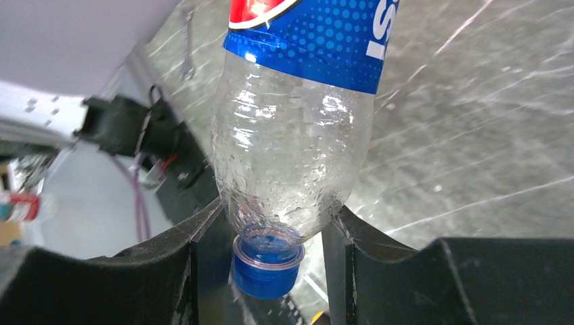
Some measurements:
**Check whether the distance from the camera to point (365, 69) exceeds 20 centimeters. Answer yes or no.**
no

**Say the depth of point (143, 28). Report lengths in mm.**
647 millimeters or so.

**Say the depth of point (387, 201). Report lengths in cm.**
It's about 34.1 centimeters away.

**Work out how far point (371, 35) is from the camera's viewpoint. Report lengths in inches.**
Its depth is about 3.4 inches.

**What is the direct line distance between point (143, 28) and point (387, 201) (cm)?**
About 63.7 centimeters, straight-line.

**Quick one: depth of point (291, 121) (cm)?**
I'd say 8.9 centimeters.

